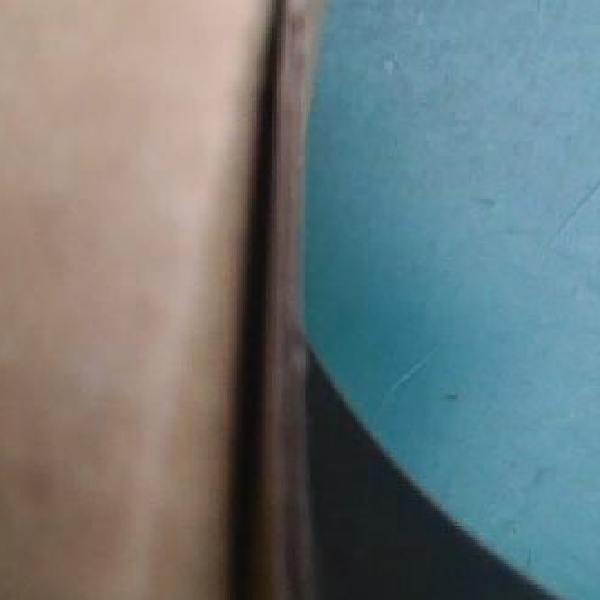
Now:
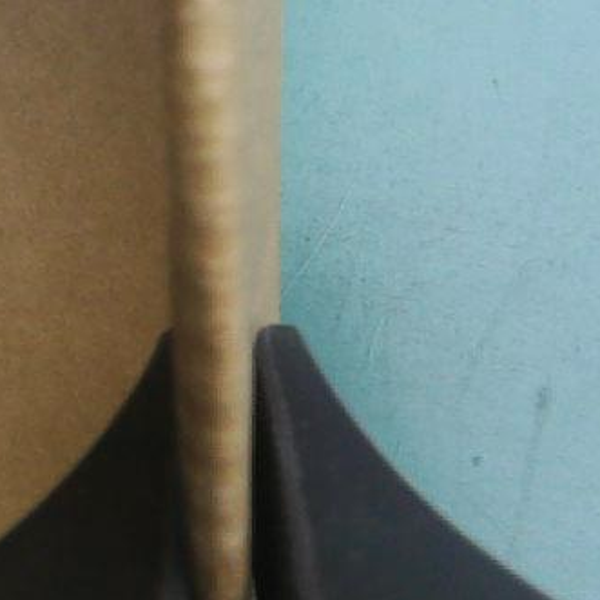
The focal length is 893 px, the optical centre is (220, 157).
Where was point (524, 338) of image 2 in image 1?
out of view
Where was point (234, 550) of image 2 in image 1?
moved
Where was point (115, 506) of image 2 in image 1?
on the gripper
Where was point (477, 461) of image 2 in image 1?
out of view
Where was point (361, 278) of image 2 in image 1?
out of view
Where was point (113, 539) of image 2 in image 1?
on the gripper
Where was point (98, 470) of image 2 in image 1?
on the gripper
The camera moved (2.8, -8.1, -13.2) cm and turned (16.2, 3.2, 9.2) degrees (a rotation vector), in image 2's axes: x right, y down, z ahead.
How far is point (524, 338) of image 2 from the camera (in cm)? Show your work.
Same point in image 1: out of view, so can't triangulate
Estimated depth ≈ 38.8 cm
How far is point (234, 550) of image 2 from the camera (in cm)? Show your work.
Same point in image 1: it moved, so can't triangulate
Estimated depth ≈ 9.0 cm
